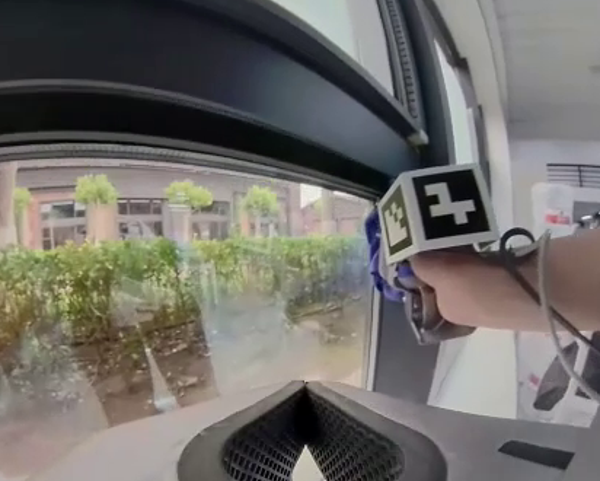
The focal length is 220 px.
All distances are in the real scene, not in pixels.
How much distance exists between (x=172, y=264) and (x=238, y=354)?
130mm

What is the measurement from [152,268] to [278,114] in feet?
0.55

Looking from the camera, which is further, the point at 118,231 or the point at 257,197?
the point at 257,197

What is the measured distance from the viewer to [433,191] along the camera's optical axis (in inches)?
5.69

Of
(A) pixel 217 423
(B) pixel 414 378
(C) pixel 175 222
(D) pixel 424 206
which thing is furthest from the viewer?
(B) pixel 414 378

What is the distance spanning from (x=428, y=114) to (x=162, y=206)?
0.38 metres

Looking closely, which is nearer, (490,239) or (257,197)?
(490,239)

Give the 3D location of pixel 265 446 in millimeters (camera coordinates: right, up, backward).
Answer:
(-14, -79, -62)

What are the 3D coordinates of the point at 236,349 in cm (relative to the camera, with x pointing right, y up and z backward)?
(-7.5, -12.5, -23.1)

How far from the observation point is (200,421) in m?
0.06

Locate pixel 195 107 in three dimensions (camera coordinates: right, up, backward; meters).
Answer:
(-0.062, 0.083, -0.120)

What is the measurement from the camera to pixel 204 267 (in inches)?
8.27

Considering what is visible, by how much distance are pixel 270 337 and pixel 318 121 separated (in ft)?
0.80

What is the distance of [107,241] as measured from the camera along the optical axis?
152 millimetres

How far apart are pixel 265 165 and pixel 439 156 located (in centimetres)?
26.2

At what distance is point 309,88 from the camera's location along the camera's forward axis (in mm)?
168

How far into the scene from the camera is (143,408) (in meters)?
0.16

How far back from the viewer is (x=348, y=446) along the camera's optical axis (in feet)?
0.20

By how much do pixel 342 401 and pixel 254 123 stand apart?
170 mm

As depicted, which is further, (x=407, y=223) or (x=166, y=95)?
(x=407, y=223)

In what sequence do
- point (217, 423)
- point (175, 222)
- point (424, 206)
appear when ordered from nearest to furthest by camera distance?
point (217, 423) → point (424, 206) → point (175, 222)

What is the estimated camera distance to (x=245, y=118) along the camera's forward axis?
0.14 metres

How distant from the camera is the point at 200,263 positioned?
0.21 m
